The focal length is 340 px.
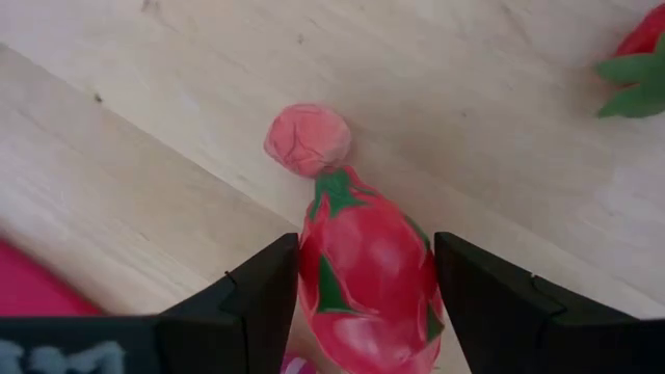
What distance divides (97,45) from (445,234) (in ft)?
0.554

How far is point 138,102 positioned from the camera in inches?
5.92

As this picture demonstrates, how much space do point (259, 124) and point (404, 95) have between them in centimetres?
6.0

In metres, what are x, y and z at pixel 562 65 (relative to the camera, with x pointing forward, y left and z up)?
(0.112, -0.077, 0.041)

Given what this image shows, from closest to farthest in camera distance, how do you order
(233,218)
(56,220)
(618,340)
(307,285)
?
1. (618,340)
2. (307,285)
3. (233,218)
4. (56,220)

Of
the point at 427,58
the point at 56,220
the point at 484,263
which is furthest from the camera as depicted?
the point at 56,220

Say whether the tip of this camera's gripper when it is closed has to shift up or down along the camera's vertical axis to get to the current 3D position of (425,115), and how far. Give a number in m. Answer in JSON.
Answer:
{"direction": "up", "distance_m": 0.046}

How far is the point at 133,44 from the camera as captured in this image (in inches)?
5.77

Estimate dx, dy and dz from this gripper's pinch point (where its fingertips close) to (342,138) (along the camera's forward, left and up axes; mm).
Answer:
(5, 8, 36)

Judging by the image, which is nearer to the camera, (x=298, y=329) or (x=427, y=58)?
(x=427, y=58)

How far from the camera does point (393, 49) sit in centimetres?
12.3

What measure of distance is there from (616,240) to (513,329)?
0.082m

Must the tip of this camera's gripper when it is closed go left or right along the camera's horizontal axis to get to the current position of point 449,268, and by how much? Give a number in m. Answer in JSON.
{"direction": "right", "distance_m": 0.021}

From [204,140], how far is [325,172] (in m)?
0.063

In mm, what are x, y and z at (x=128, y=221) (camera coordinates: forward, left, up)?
(162, 100, -16)

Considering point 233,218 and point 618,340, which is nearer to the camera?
point 618,340

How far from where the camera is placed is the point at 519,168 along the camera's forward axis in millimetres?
120

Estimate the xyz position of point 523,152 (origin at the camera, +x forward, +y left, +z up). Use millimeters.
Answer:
(119, -67, 13)

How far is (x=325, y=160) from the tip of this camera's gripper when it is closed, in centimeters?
3.2

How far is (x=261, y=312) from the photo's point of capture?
0.068 metres

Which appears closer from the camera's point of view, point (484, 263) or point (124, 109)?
point (484, 263)

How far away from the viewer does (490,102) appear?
11.9 cm

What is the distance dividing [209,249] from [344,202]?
8.4cm

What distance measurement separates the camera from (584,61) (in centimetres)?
11.0

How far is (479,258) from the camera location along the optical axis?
0.274 feet

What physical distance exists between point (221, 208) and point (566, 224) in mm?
136

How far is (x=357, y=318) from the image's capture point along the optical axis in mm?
91
